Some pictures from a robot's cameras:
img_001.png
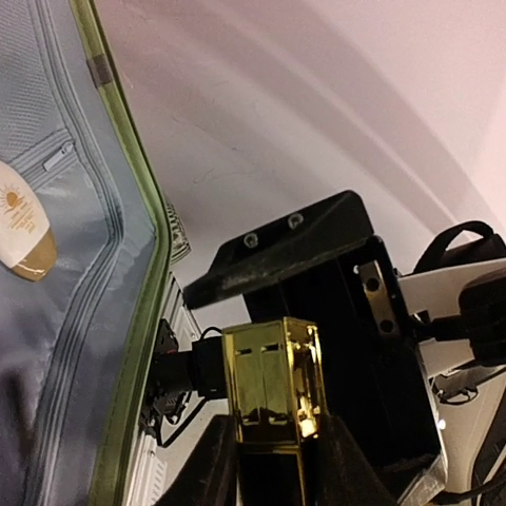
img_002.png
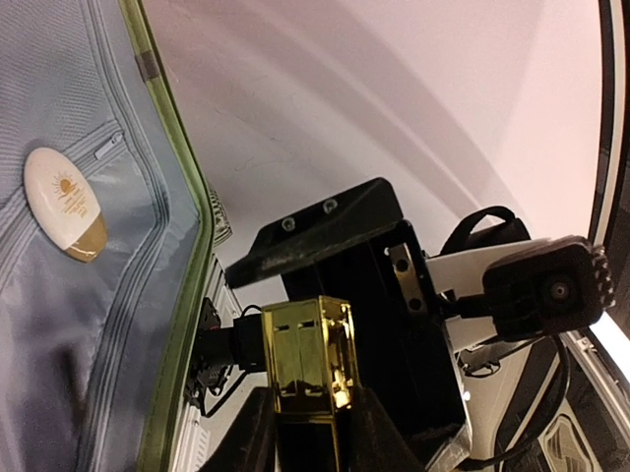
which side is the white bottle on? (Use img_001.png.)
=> left
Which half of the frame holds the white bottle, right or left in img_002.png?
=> left
